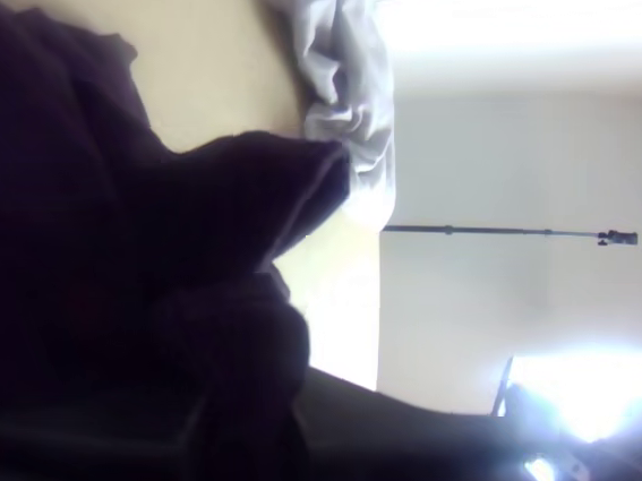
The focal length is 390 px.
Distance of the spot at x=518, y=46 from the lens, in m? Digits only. 0.957
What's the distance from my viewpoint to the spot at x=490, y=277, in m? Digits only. 1.275
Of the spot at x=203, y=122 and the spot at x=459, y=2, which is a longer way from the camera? spot at x=459, y=2
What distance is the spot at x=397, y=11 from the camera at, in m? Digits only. 0.813
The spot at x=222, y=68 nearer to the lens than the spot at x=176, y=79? no
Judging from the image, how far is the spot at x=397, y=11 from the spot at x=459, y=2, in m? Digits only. 0.154
